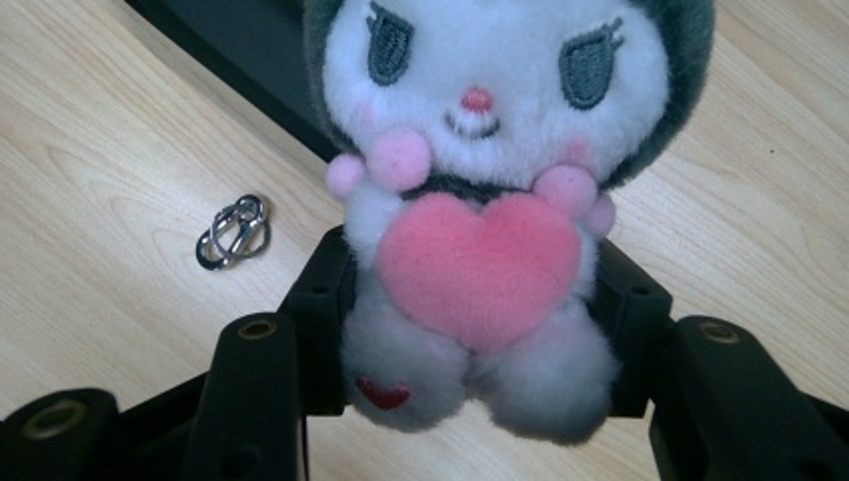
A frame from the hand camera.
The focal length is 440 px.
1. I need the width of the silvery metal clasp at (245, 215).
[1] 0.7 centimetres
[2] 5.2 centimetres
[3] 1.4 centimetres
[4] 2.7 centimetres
4
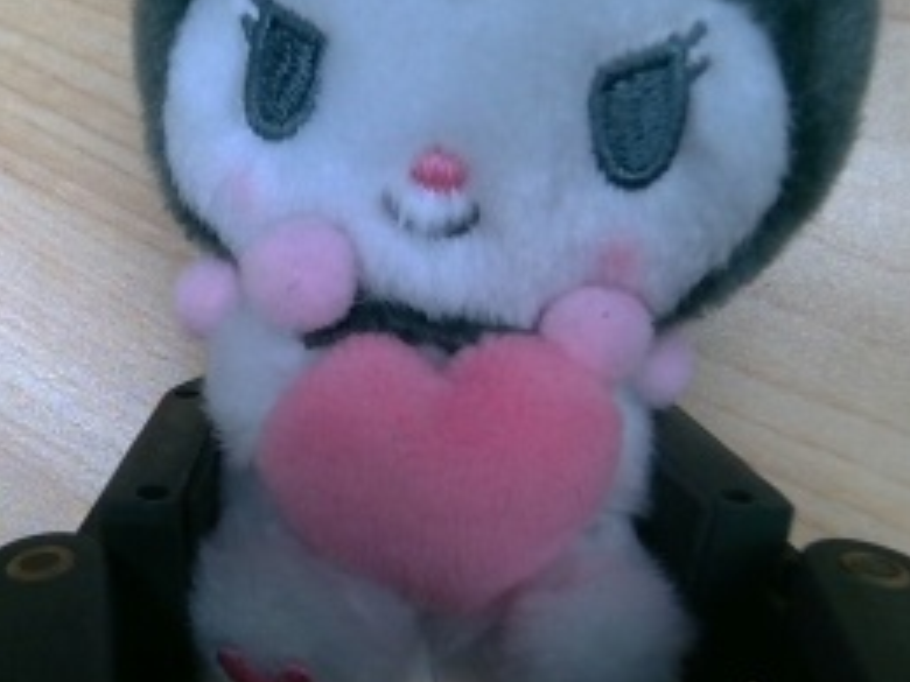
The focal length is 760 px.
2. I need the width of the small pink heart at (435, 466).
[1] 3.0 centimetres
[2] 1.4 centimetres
1
